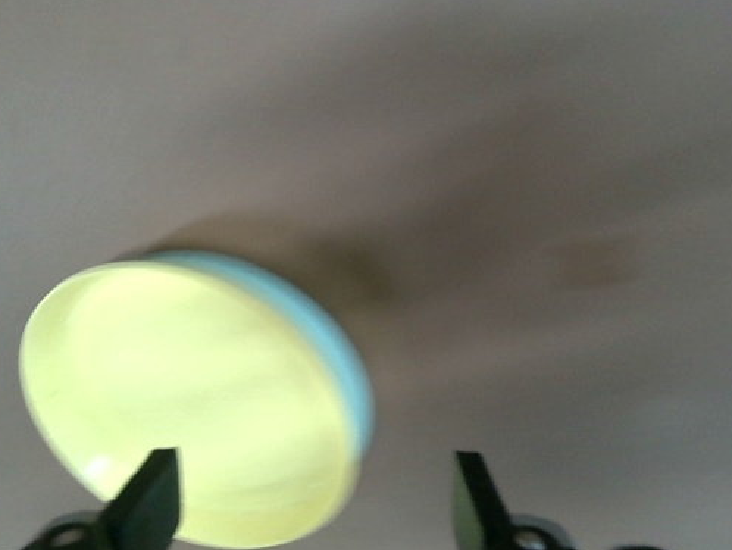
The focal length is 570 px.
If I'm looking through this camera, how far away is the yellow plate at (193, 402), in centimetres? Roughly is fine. It's roughly 31 cm from the lens.
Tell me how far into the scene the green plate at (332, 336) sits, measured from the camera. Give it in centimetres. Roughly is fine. The green plate at (332, 336) sits about 28 cm away.
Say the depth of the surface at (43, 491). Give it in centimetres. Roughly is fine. Roughly 42 cm.
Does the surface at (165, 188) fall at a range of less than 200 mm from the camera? No.
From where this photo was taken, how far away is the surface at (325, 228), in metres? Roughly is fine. Depth: 0.27 m.
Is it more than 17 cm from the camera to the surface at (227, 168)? Yes.
